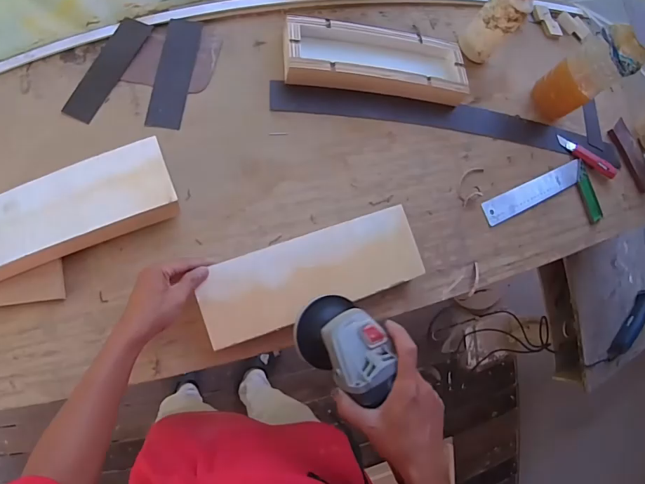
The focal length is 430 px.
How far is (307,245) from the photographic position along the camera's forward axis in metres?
0.536

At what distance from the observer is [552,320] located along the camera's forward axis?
3.561ft

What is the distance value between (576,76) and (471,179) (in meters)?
0.288

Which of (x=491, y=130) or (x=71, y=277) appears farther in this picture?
(x=491, y=130)

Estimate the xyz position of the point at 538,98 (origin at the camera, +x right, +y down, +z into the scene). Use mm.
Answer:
(422, -268, 715)

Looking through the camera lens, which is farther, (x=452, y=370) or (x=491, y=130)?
(x=452, y=370)

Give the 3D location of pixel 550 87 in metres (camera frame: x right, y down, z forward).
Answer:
(0.437, -0.283, 0.686)

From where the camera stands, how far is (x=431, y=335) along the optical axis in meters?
1.503

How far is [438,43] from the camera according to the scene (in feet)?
2.180

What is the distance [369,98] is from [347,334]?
0.396 metres

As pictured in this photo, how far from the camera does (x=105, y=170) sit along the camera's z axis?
1.590 feet

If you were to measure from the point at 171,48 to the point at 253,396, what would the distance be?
843mm

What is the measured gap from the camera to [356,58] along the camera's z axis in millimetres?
619

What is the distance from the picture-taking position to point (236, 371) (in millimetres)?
1319

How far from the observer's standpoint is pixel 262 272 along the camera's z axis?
51.7 cm

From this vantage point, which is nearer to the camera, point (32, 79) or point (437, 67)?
point (32, 79)

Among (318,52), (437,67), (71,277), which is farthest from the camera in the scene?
(437,67)

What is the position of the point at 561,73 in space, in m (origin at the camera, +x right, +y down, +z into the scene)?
(0.447, -0.301, 0.652)

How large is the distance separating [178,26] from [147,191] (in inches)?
11.70

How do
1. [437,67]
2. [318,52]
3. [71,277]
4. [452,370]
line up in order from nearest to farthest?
[71,277], [318,52], [437,67], [452,370]

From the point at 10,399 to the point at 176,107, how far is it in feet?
1.619

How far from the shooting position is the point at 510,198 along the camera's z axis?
0.697 meters

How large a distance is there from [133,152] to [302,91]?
272mm
